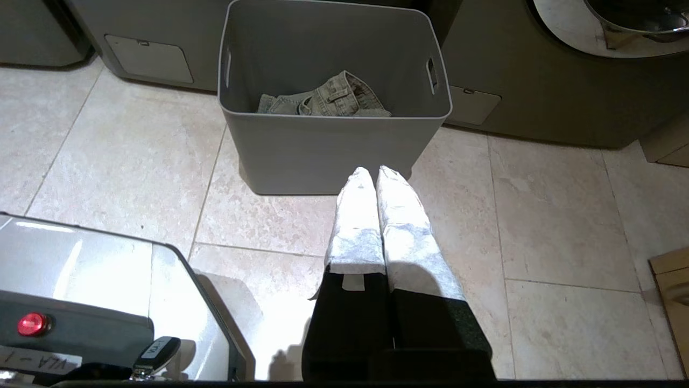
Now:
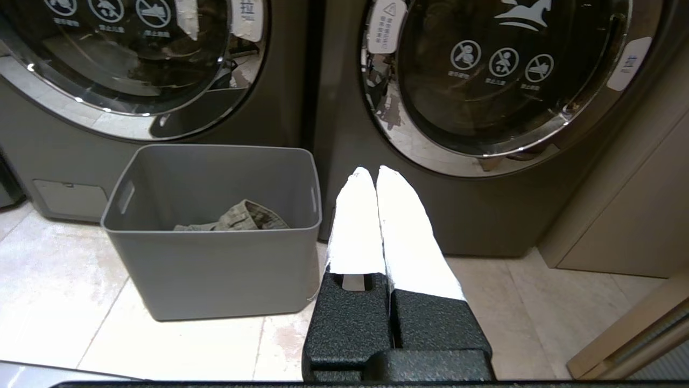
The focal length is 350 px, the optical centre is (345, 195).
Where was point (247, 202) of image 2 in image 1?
[346, 74]
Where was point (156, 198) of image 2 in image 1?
[245, 64]
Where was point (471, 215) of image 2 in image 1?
[590, 102]
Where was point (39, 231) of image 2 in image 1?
[118, 93]
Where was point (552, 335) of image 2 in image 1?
[638, 231]
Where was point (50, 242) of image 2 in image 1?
[133, 106]
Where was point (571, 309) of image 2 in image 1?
[663, 207]
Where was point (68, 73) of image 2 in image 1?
out of view
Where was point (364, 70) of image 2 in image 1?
out of view
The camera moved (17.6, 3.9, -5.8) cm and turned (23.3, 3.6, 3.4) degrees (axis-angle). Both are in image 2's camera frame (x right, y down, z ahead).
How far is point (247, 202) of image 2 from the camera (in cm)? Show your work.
Match in image 1: (346, 74)
Lens distortion: small
With the camera's turn undone = (346, 74) rotated by (-23.3, -3.6, -3.4) degrees = (322, 222)
Shift in x = 322 - 247 = 75 px
Pixels from centre = 322 - 345 = -23 px
Depth = (focal length × move right - pixels from centre × move ahead) / shift = (350 × 17.6 - (-23) × (-5.8)) / 75 = (6160 - 133.4) / 75 = 6026.6 / 75 = 80.4 cm
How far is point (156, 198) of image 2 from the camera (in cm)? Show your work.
Match in image 1: (245, 64)
Lens distortion: small
With the camera's turn undone = (245, 64) rotated by (-23.3, -3.6, -3.4) degrees = (224, 217)
Shift in x = 224 - 156 = 68 px
Pixels from centre = 224 - 345 = -121 px
Depth = (focal length × move right - pixels from centre × move ahead) / shift = (350 × 17.6 - (-121) × (-5.8)) / 68 = (6160 - 701.8) / 68 = 5458.2 / 68 = 80.3 cm
